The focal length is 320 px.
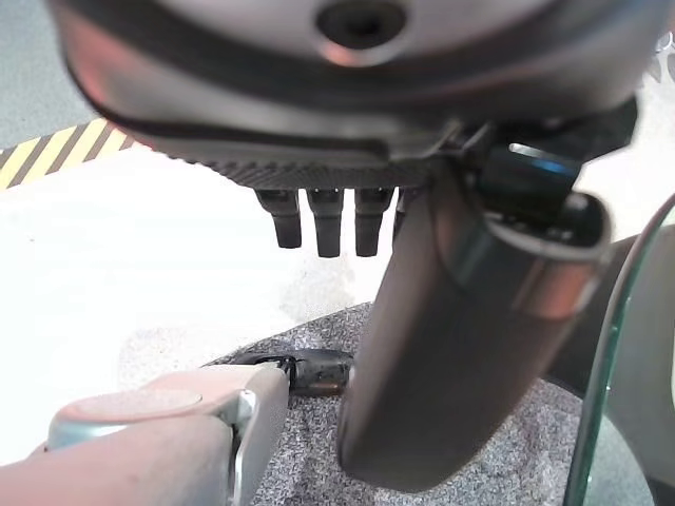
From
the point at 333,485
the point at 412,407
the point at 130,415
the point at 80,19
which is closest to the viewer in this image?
the point at 80,19

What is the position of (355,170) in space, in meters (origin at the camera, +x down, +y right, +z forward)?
(-0.021, 0.001, 0.068)

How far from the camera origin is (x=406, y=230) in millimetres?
62

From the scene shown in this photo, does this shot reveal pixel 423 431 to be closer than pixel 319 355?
Yes

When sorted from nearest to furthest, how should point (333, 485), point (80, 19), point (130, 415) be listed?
1. point (80, 19)
2. point (130, 415)
3. point (333, 485)

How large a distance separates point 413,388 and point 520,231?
0.107 ft

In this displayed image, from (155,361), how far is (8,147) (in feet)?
1.534

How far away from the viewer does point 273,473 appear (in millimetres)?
451

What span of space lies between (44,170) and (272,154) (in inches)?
28.41

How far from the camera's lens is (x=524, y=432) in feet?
1.653

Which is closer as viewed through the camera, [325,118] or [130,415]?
[325,118]

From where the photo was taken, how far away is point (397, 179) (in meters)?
0.069

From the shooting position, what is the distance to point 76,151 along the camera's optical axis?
1.847 ft

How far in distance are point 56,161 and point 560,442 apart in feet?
3.171

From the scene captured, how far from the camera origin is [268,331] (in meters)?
0.515

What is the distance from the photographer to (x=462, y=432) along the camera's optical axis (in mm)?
64

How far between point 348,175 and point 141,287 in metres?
0.558

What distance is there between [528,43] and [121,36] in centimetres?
5.5

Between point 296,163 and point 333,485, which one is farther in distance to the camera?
point 333,485

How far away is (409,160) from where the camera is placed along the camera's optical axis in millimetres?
60

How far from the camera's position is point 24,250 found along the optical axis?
0.506 m

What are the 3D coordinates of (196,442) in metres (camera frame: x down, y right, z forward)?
(0.079, -0.071, 0.148)

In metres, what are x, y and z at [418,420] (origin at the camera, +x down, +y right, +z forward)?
(0.030, 0.013, 0.064)
